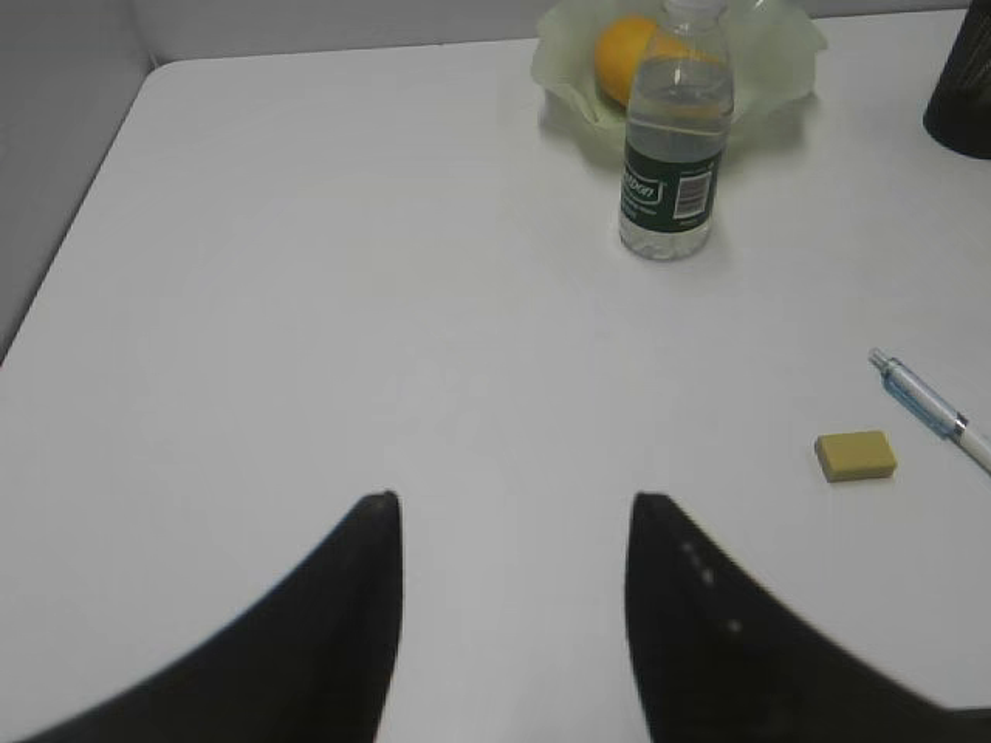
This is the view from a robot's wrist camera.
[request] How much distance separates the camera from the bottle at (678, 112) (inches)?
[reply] 16.4 inches
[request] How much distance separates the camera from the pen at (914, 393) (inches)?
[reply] 15.9 inches
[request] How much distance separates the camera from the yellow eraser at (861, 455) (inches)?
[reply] 14.9 inches
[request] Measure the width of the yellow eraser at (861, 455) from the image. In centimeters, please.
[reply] 2.3 centimeters
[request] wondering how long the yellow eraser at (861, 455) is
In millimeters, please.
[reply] 35 millimeters
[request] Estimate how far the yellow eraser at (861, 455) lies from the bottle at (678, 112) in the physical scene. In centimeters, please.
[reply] 20.2 centimeters
